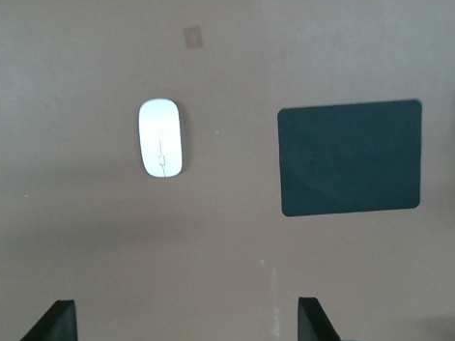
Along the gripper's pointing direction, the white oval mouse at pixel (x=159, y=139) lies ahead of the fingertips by 38cm.
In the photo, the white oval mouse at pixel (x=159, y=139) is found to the left of the gripper.
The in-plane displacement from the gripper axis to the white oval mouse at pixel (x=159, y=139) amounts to 7cm left and 6cm up.
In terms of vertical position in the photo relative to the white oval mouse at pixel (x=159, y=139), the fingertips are further down.
